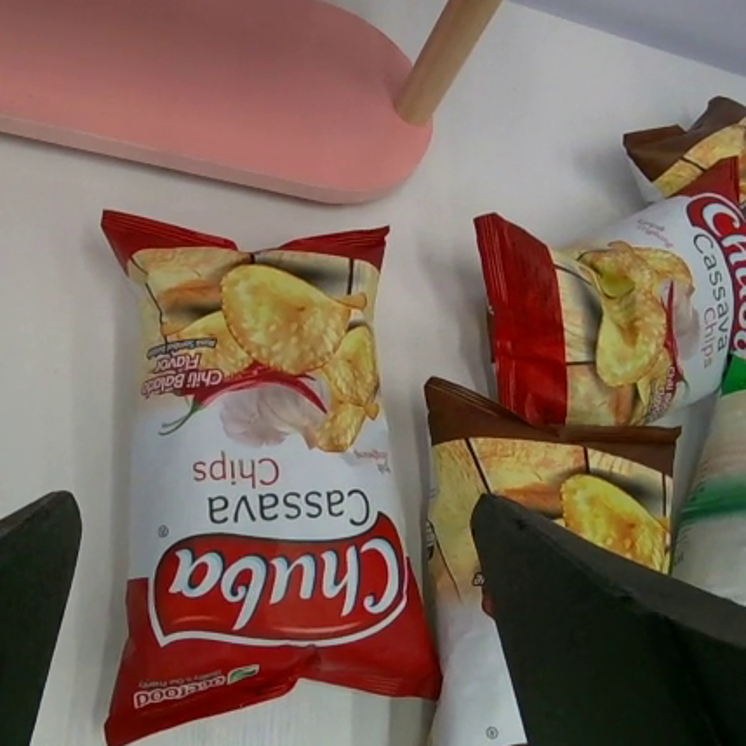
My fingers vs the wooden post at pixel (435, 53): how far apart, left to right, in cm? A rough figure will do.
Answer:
10 centimetres right.
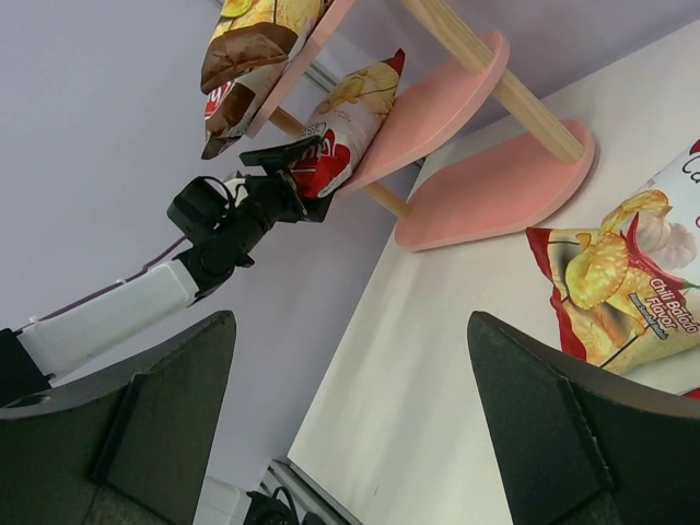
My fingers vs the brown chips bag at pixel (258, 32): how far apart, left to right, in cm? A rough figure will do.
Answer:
9 centimetres left.
